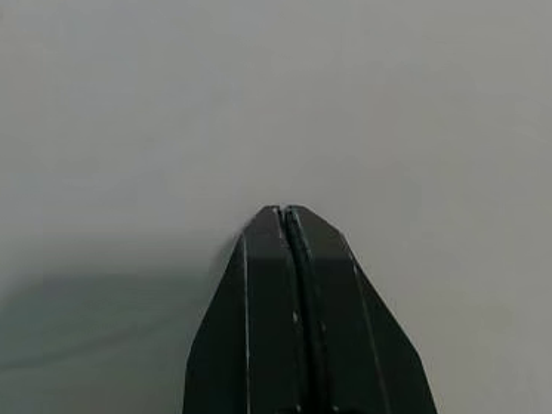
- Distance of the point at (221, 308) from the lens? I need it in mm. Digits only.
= 76
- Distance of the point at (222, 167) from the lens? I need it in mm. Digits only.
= 113
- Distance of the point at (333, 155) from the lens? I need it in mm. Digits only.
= 114
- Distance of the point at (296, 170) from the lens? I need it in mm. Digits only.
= 113
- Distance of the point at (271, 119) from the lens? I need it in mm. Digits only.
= 116
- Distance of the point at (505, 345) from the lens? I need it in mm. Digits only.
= 100
